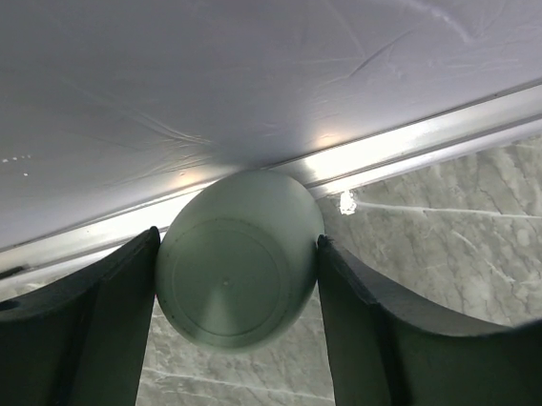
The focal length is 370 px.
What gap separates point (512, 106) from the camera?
21.1 cm

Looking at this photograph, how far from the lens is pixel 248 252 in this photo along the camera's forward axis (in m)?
0.123

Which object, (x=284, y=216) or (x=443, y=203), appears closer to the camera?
(x=284, y=216)

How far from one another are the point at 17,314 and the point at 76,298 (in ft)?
0.050

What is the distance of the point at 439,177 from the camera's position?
22.2cm

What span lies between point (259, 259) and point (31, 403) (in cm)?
7.2

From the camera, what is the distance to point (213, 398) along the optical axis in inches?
9.65

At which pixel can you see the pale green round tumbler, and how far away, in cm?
(239, 247), 12.3 cm

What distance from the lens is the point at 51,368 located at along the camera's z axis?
0.067 m

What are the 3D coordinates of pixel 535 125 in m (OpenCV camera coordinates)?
(0.151, -0.044, 0.216)

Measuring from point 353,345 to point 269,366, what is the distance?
6.36 inches

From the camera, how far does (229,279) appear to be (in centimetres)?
12.4

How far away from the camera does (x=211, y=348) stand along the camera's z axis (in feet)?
0.419

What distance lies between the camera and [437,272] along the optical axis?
22.7 centimetres

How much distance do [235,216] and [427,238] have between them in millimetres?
147

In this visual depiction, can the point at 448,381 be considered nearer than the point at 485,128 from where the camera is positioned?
Yes

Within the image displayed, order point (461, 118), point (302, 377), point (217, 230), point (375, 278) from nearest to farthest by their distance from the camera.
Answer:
point (375, 278), point (217, 230), point (461, 118), point (302, 377)

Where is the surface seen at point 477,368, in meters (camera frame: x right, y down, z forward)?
(0.026, 0.021, 0.048)
